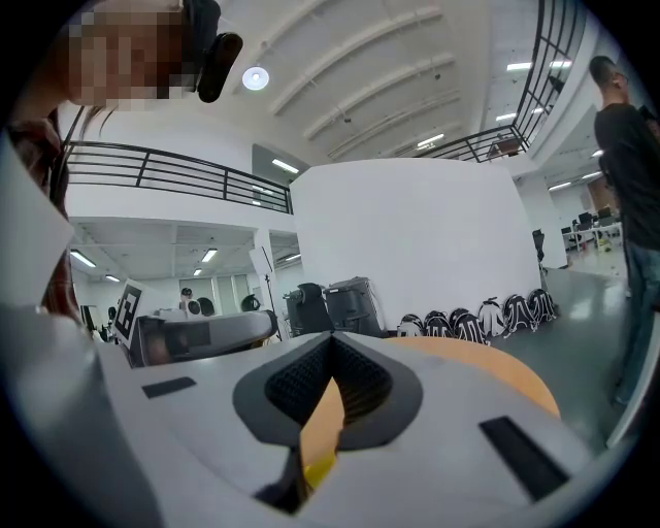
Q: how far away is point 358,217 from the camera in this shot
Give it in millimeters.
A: 2748 millimeters.
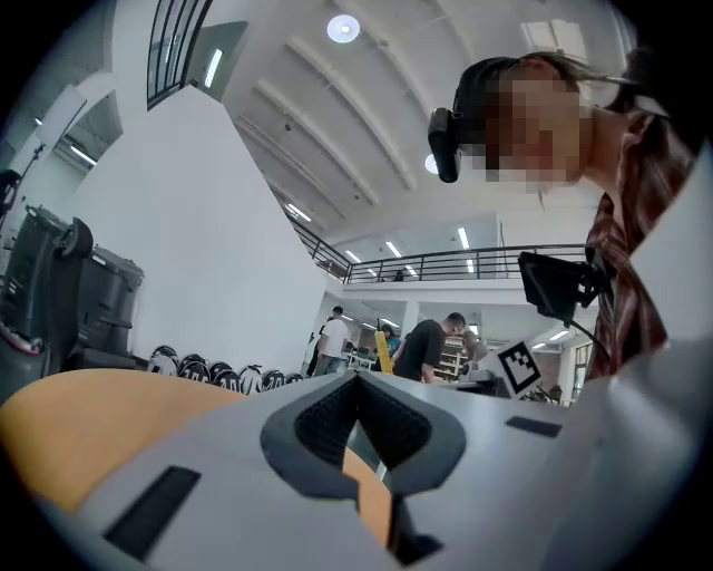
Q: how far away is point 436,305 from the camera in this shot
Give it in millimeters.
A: 3816 millimeters.
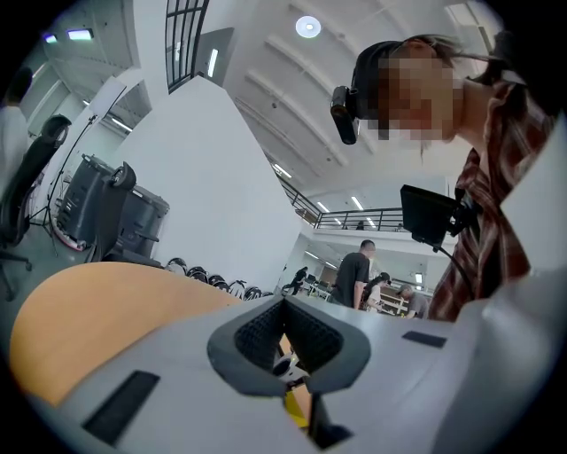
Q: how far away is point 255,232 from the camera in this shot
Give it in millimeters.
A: 2633 millimeters.
